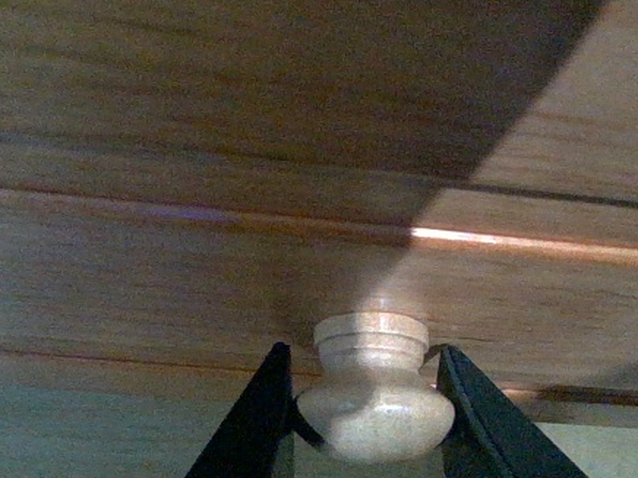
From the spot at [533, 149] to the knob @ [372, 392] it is 3.7 centimeters.
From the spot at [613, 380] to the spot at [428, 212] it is 7.2 centimeters.
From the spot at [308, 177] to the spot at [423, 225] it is 1.6 centimeters.
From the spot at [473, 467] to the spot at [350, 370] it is 2.2 centimeters.
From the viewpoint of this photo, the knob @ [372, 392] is 7.7 centimeters away.
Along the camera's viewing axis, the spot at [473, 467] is 8.1 centimeters out.
